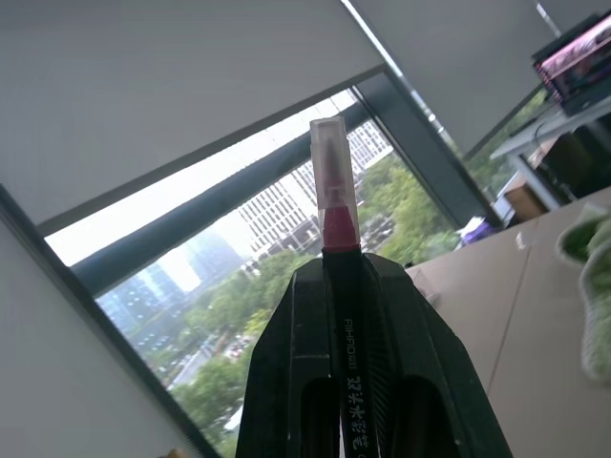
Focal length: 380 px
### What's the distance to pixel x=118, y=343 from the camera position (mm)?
Approx. 930 millimeters

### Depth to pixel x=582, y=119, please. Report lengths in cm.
Approx. 108.0 centimeters

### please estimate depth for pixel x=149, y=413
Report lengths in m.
Approx. 0.939 meters

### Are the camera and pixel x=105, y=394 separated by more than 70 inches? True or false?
False

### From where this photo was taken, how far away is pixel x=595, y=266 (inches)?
Approx. 15.4 inches

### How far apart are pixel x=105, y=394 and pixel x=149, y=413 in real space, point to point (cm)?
Approx. 13.5 centimeters

